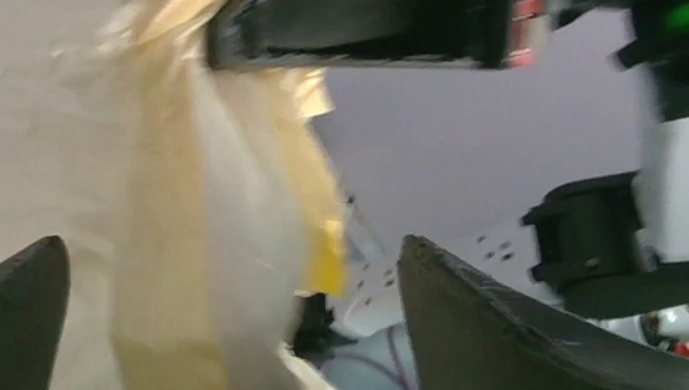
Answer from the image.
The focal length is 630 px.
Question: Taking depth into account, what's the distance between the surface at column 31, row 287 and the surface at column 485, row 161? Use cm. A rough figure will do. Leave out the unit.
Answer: 79

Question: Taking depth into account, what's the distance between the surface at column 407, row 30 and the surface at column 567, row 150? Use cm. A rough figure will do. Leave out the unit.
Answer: 69

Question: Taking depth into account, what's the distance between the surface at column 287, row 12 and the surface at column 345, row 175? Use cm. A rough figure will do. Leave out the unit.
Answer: 79

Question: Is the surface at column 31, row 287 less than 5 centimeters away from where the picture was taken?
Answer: no

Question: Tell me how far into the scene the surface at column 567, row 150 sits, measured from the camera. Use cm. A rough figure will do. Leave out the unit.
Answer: 83

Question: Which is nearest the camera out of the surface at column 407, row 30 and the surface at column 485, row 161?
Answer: surface at column 407, row 30

